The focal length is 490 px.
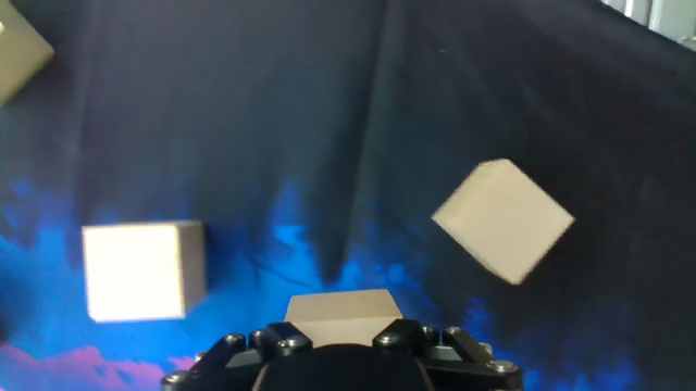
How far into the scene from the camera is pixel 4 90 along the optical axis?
37.0 cm

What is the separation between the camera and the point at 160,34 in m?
0.382

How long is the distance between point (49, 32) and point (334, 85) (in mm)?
224

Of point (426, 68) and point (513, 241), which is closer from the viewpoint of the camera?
point (513, 241)

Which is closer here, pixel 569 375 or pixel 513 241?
pixel 513 241

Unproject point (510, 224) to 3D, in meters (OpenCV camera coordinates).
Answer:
(0.104, 0.022, 0.322)

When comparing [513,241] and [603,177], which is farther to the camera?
[603,177]

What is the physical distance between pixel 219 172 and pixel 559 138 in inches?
10.44

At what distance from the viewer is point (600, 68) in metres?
0.381

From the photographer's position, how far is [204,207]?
0.382 m

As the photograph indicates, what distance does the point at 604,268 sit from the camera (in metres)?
0.382

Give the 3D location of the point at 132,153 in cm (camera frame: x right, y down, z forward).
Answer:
(-17.0, -2.9, 38.2)

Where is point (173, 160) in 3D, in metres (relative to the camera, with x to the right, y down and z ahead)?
(-0.138, -0.024, 0.382)

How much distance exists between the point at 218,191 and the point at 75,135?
118mm

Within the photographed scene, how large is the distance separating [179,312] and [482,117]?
0.261 metres

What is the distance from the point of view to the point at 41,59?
376 millimetres

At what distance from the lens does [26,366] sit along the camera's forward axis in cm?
38.2

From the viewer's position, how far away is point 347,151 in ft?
1.255

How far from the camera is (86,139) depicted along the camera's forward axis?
0.382 m

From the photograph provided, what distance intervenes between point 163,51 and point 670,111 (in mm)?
394

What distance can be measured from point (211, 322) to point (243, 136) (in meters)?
0.146
